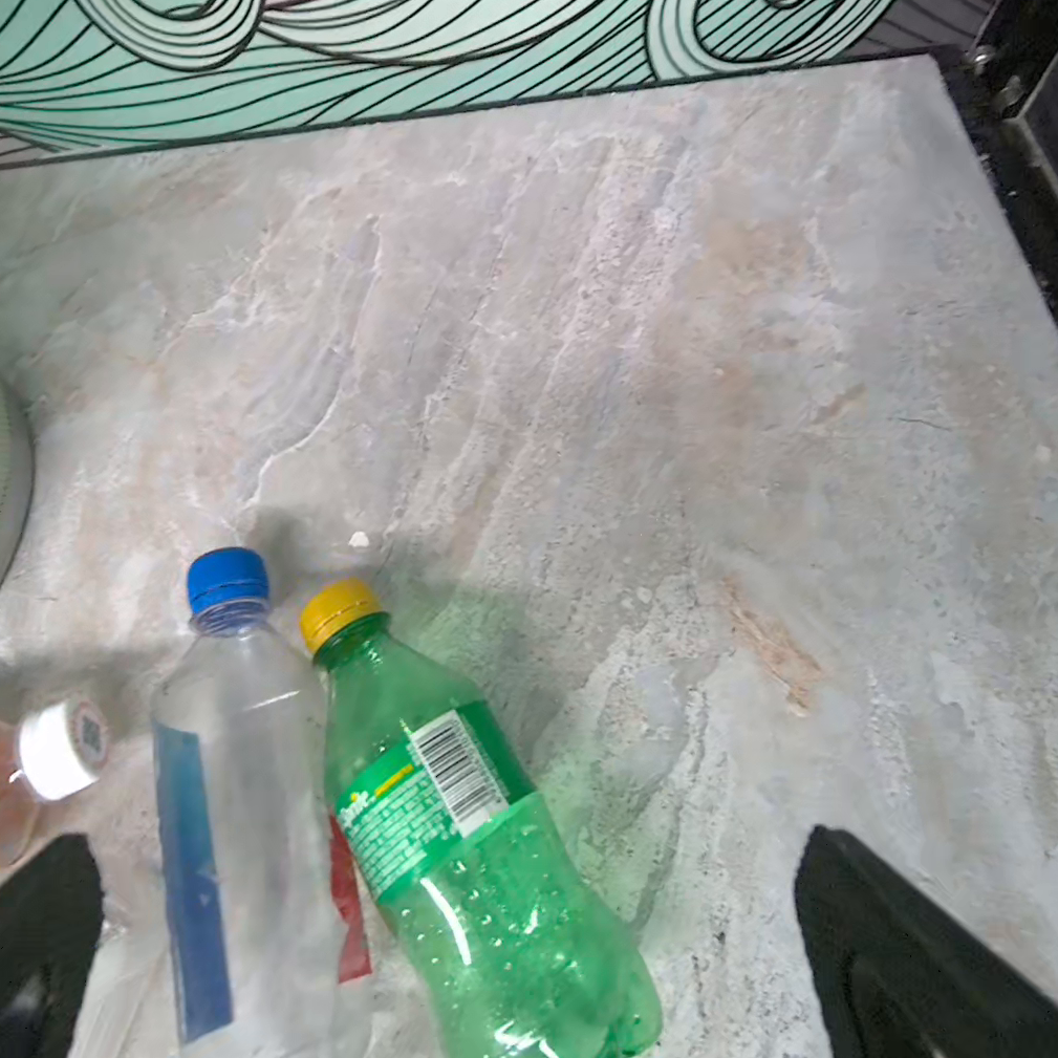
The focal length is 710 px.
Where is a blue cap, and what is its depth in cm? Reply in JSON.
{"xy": [223, 577], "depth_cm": 26.9}
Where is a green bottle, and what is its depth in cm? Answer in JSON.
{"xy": [532, 966], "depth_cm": 20.2}
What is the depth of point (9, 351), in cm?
38.3
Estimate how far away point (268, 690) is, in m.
0.247
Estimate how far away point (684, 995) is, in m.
0.231
